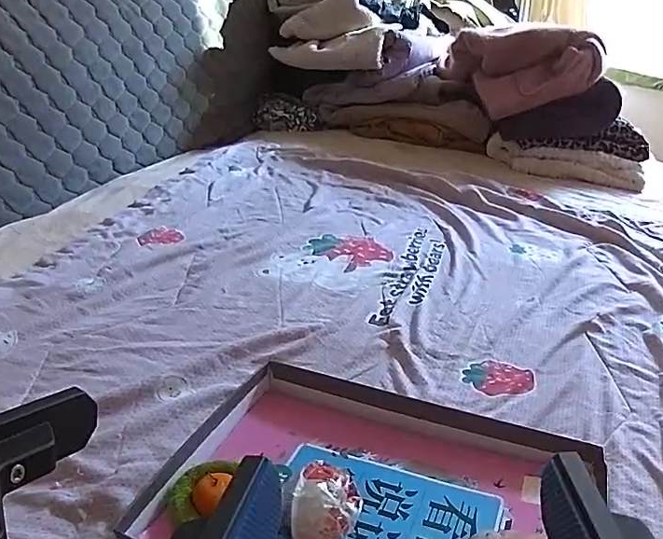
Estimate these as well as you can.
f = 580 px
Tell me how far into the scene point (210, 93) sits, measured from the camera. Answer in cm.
The distance between the lens and point (210, 93) is 129.1 cm.
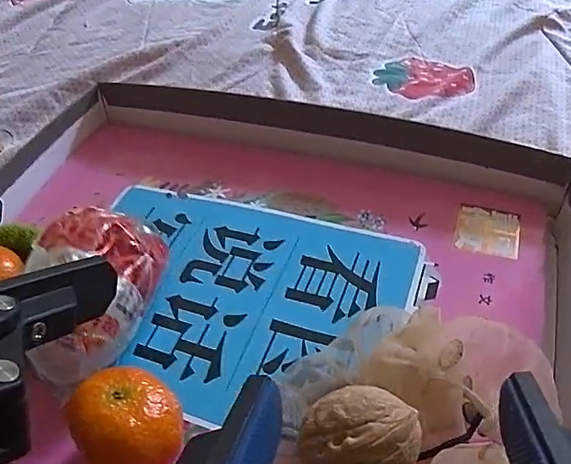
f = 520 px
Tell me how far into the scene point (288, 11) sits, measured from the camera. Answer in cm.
The distance between the lens and point (288, 11) is 42.2 cm.
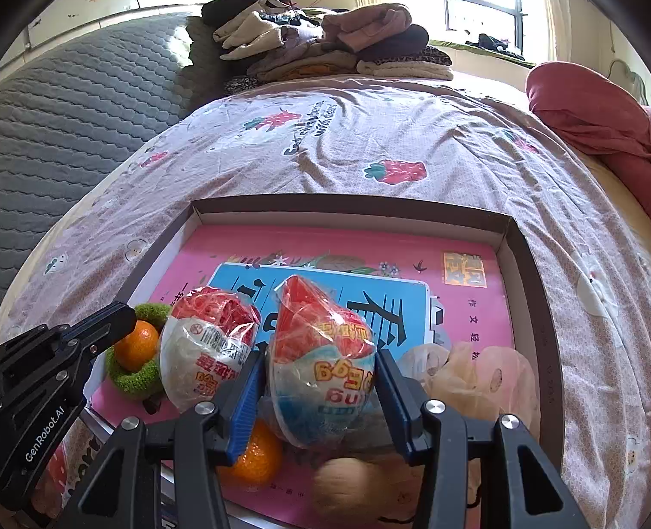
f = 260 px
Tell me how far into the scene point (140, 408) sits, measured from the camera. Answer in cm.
The distance between the lens and point (140, 408) is 12.7 cm.
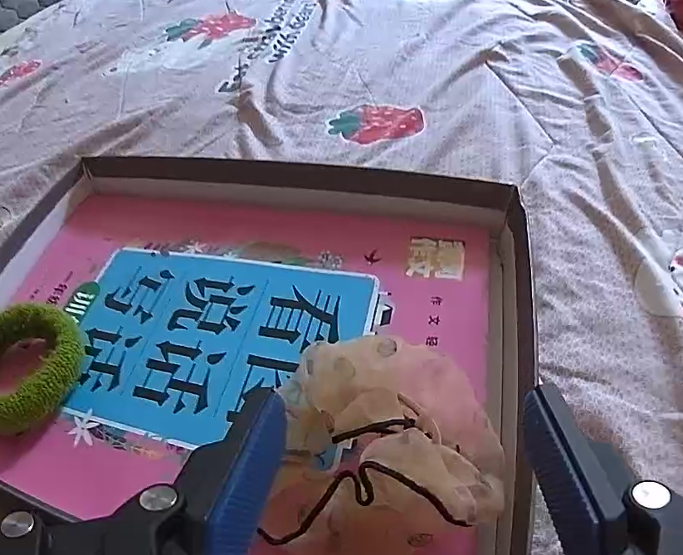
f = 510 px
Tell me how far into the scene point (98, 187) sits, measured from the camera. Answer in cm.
The distance between the lens and point (98, 187) is 34.0 cm.
